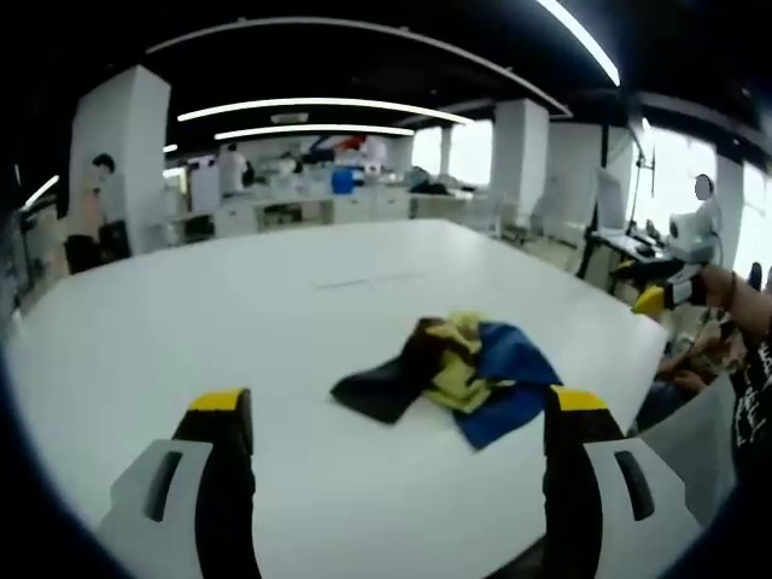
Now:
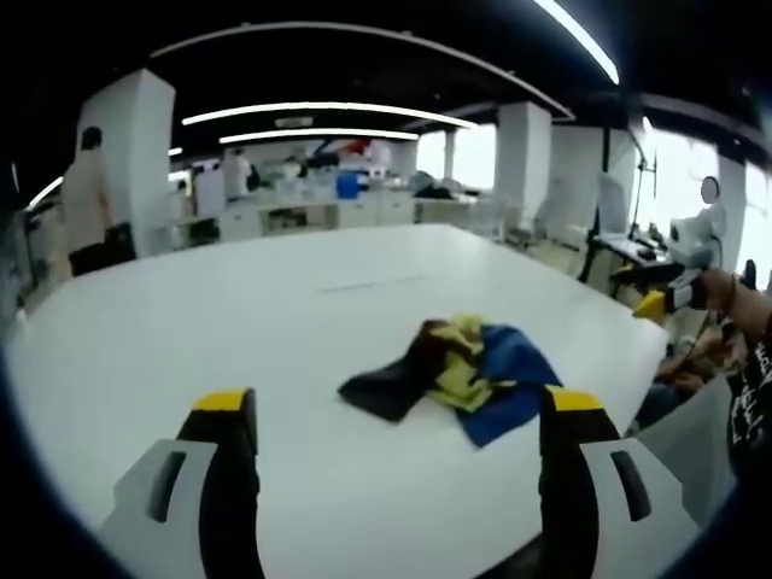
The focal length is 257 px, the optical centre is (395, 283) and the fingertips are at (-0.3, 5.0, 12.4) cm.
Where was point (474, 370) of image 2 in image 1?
[472, 370]
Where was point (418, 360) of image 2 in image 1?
[413, 359]
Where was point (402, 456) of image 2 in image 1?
[398, 459]
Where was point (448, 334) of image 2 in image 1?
[445, 333]
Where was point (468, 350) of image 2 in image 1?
[466, 349]
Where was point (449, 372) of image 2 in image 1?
[446, 371]
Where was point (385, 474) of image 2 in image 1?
[381, 478]
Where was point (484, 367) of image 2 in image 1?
[482, 366]
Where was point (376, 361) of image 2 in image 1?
[370, 360]
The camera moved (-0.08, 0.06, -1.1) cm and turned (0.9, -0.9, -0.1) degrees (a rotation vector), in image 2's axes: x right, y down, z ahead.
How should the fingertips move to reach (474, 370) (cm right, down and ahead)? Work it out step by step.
Same point in image 1: (472, 370)
Lens distortion: small
Without the rotation = (472, 370) rotated by (-0.9, 0.9, 0.1) degrees = (477, 375)
Disparity in y = 375 − 370 = 5 px, too small to triangulate
Depth ≈ 29.1 cm
Right of the camera ≈ 9.7 cm
Down from the camera ≈ 10.7 cm
Offset = (right, down, depth) − fingertips = (9.7, 10.7, 29.1) − (-0.3, 5.0, 12.4) = (10.0, 5.7, 16.7) cm
Between the fingers? no
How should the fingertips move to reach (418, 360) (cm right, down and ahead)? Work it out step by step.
Same point in image 1: (413, 359)
Lens distortion: small
Without the rotation = (413, 359) rotated by (-0.9, 0.9, 0.1) degrees = (417, 364)
Disparity in y = 364 − 360 = 4 px, too small to triangulate
Depth ≈ 32.2 cm
Right of the camera ≈ 3.0 cm
Down from the camera ≈ 9.9 cm
Offset = (right, down, depth) − fingertips = (3.0, 9.9, 32.2) − (-0.3, 5.0, 12.4) = (3.3, 4.9, 19.8) cm
Between the fingers? no
